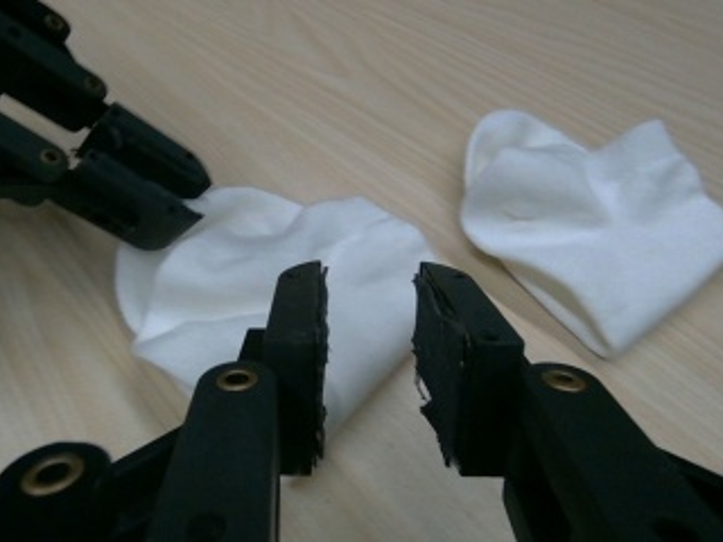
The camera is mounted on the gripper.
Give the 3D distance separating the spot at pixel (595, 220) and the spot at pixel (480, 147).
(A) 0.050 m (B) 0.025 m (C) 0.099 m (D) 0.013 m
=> (A) 0.050 m
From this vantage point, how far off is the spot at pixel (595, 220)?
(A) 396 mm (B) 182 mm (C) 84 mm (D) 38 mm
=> (B) 182 mm
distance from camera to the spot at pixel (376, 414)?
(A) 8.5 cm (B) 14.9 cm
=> (B) 14.9 cm
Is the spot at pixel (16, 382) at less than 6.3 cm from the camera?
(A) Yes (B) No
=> (B) No
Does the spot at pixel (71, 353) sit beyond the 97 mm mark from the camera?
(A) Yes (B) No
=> (A) Yes
